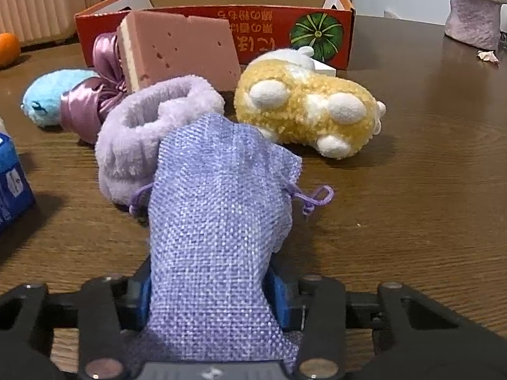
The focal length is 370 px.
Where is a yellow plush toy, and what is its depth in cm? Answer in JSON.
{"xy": [306, 110], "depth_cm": 23.4}
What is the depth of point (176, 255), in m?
0.113
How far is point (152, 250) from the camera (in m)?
0.122
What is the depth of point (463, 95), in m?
0.335
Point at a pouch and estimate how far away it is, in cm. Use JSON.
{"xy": [217, 214], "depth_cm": 12.2}
